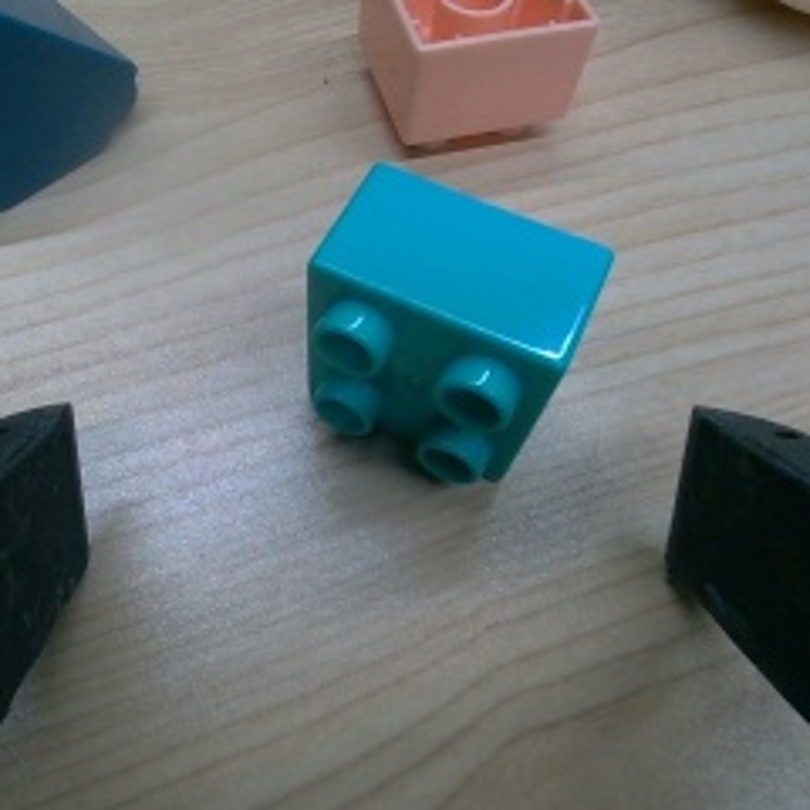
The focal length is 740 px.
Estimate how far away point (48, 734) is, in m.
0.091
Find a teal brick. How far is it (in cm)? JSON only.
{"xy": [453, 339], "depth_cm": 8.4}
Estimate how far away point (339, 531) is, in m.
0.104
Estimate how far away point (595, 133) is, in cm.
14.1
